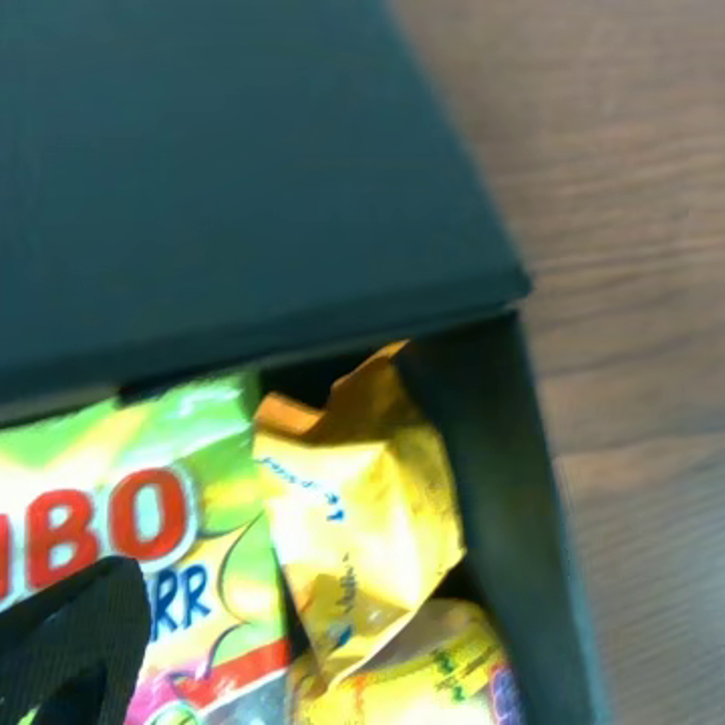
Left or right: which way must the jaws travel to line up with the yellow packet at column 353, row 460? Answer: left
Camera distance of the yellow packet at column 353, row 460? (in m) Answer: 0.147 m
